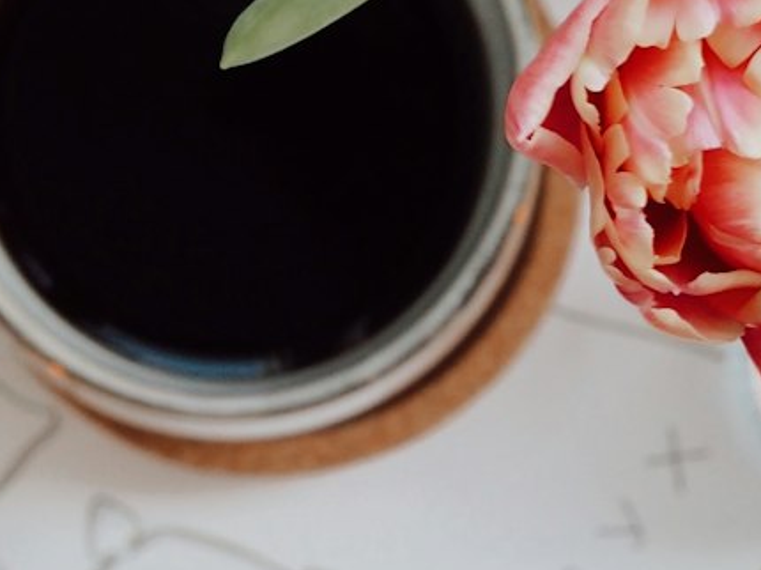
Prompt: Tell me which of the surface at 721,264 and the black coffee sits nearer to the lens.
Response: surface at 721,264

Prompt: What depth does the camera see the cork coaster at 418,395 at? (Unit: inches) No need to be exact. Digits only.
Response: 21

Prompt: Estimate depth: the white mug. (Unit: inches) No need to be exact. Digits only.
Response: 21

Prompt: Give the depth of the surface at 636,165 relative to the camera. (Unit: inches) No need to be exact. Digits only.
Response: 14

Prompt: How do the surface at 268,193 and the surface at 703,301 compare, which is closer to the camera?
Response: surface at 703,301

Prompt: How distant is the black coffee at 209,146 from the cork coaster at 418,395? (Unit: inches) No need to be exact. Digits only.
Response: 2

